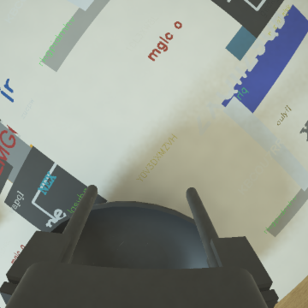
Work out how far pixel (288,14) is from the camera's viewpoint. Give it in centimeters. 17.2 cm.
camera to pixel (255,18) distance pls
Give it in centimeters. 17.4 cm.
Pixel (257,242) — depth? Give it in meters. 0.227 m.
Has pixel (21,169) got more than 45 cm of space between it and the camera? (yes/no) No.
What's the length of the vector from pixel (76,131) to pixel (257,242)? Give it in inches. 8.5 in.
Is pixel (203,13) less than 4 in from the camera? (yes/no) No.
